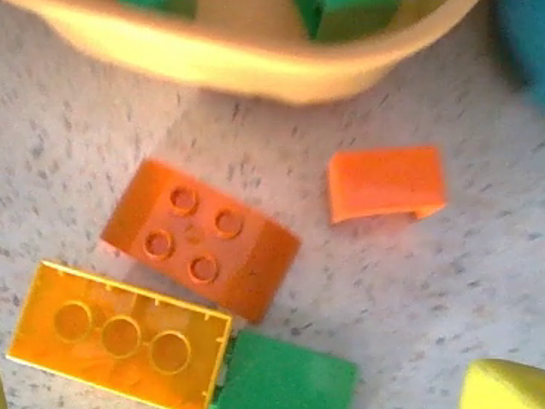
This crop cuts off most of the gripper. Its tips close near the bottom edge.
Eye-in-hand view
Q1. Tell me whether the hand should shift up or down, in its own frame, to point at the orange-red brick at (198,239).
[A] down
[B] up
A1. A

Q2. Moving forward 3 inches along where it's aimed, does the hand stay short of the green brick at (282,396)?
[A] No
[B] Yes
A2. A

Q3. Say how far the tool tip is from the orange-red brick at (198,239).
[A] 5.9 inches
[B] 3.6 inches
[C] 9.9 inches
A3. B

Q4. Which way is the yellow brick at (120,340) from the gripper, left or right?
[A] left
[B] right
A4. A

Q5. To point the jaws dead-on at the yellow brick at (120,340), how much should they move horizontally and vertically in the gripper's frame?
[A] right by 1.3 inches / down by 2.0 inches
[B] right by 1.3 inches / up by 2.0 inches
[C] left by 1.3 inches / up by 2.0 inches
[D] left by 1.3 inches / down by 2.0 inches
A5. D

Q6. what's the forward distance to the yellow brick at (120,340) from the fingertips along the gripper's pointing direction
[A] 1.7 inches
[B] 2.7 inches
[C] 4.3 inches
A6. B

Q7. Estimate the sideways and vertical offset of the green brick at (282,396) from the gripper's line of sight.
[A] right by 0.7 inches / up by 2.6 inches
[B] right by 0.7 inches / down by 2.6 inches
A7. B

